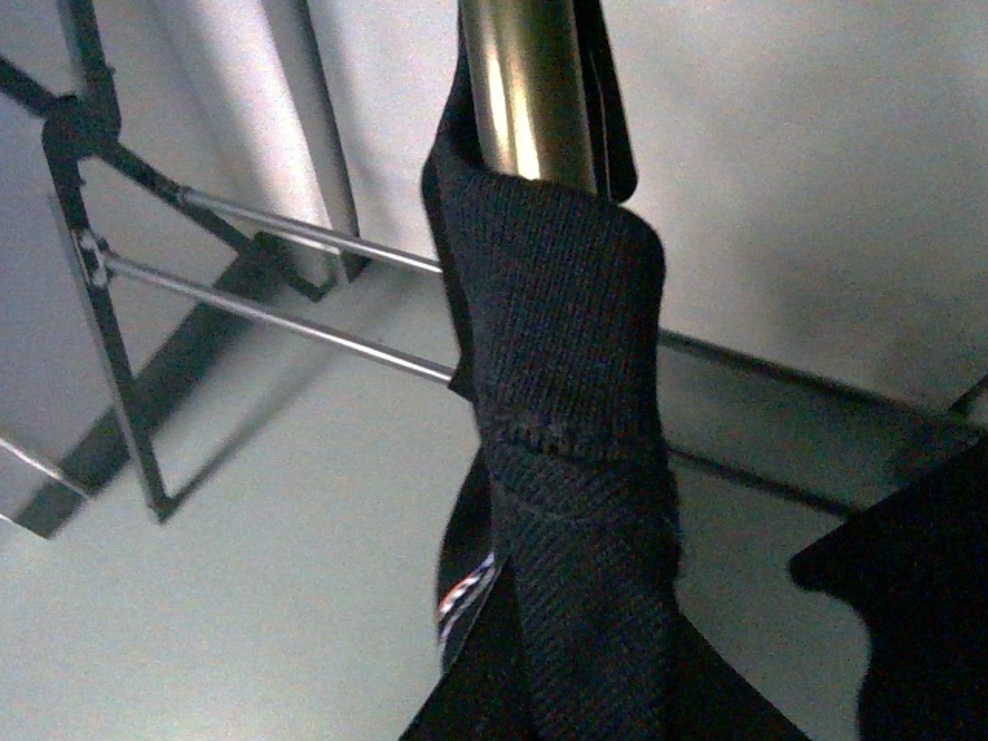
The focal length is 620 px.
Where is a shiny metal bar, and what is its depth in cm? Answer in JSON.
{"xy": [522, 47], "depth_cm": 9.2}
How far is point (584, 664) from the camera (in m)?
0.065
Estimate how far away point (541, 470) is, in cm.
6.8
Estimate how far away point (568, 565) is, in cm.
6.7
